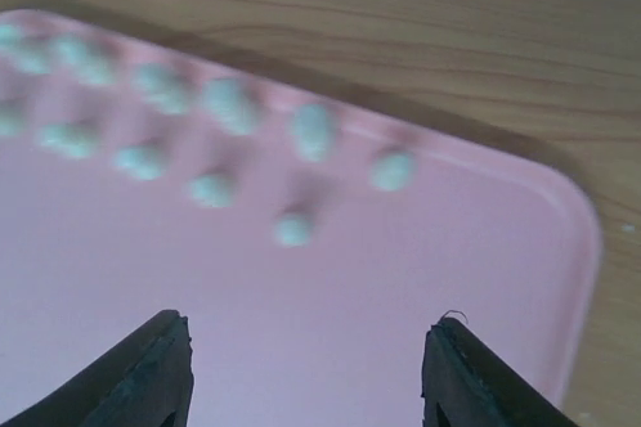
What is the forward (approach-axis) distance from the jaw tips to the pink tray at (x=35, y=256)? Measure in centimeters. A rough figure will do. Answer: Roughly 12 centimeters ahead of the tips.
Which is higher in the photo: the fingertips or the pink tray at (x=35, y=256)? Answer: The pink tray at (x=35, y=256) is higher in the photo.
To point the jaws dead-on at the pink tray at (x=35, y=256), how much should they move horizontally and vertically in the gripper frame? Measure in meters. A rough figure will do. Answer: Shift 0.13 meters left and 0.07 meters down.
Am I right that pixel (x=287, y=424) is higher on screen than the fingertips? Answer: No.
